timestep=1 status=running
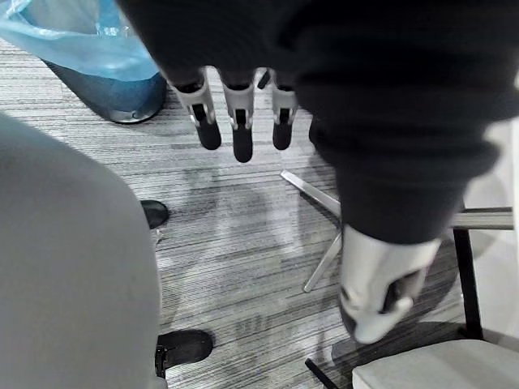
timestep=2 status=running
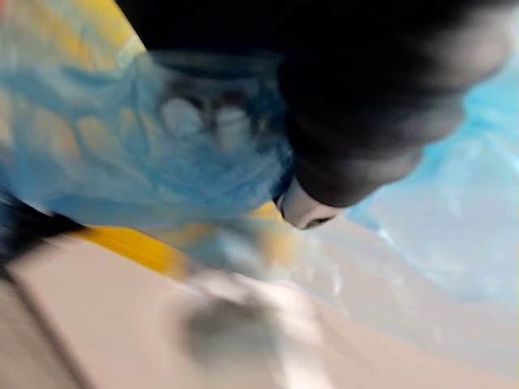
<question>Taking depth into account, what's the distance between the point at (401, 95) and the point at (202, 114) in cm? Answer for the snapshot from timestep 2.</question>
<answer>7.3 cm.</answer>
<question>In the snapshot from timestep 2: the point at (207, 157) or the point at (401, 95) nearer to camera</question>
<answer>The point at (401, 95).</answer>
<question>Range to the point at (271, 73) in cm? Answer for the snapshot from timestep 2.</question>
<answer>8.1 cm.</answer>
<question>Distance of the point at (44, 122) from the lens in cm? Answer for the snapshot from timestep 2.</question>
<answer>13.0 cm.</answer>
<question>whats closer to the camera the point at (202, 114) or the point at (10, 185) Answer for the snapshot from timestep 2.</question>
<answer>The point at (202, 114).</answer>
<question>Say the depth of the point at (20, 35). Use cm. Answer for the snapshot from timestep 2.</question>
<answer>11.8 cm.</answer>
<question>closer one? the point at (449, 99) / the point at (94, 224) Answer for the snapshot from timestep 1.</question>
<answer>The point at (449, 99).</answer>
